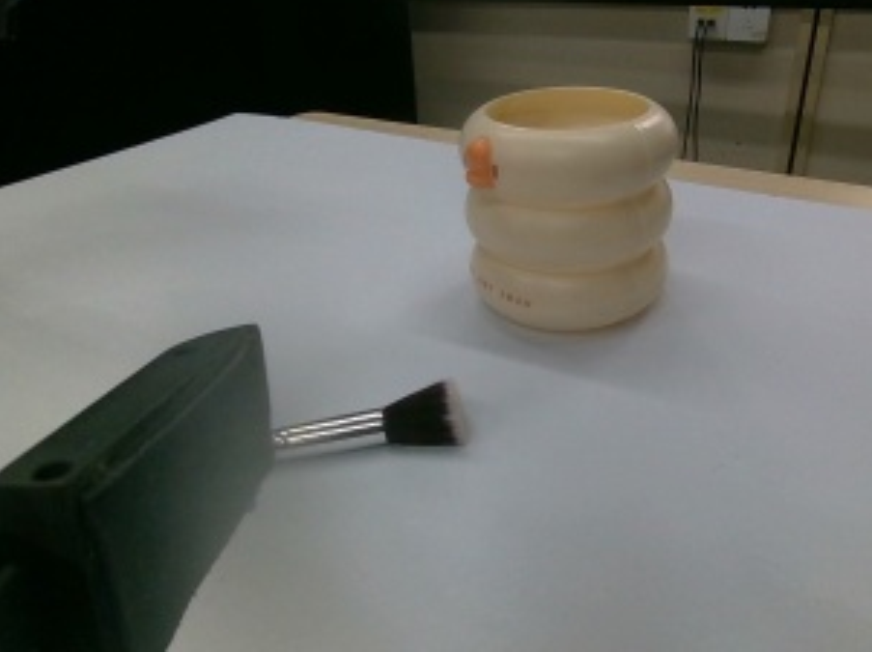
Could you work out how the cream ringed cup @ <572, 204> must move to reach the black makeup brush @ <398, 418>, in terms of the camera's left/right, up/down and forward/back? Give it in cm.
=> Left 6.9 centimeters, then down 8.6 centimeters, then back 2.6 centimeters
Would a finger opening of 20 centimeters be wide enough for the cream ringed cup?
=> Yes
